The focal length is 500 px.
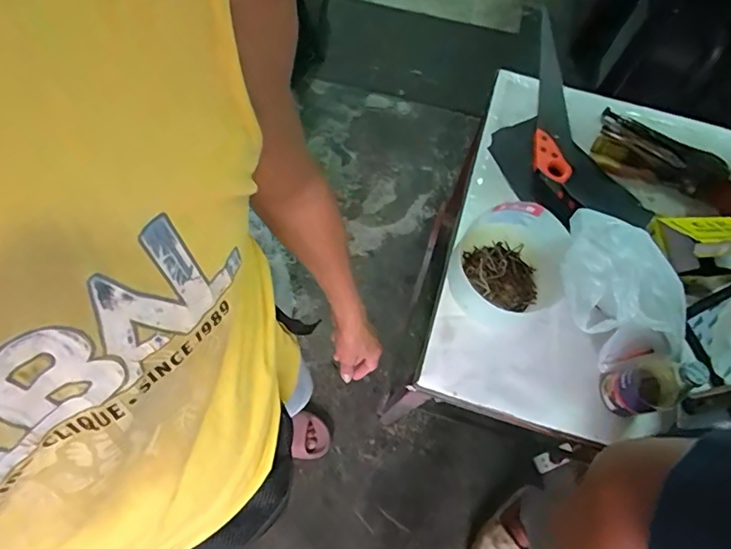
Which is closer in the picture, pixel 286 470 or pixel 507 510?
pixel 286 470

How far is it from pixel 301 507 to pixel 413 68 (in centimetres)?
147.9

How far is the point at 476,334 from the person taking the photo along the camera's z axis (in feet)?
2.38

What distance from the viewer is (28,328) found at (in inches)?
7.95

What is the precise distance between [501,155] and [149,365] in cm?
73.1

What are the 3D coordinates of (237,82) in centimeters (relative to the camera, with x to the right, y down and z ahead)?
(-6.2, -9.3, 24.1)

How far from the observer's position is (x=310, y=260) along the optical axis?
22.10 inches

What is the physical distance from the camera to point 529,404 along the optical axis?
0.69 meters

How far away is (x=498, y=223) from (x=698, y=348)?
320 millimetres

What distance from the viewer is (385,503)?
4.321 feet

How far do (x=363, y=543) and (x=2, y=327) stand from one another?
128.4cm

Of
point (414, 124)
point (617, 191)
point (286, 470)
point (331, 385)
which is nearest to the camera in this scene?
point (286, 470)

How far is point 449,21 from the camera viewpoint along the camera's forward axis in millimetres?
1963

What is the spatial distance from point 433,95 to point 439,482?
49.62 inches

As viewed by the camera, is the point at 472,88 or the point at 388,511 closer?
the point at 388,511

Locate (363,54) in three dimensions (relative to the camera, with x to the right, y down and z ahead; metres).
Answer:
(-0.006, -0.809, 1.835)

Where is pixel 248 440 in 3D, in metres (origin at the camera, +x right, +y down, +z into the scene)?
(-0.097, 0.137, 0.412)

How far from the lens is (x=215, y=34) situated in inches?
8.58

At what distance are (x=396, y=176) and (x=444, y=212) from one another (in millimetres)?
353

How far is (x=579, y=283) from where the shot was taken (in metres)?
0.62

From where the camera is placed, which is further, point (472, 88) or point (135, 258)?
point (472, 88)

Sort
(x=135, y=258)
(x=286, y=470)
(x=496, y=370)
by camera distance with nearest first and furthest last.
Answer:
(x=135, y=258), (x=286, y=470), (x=496, y=370)

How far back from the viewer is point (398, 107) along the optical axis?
69.47 inches
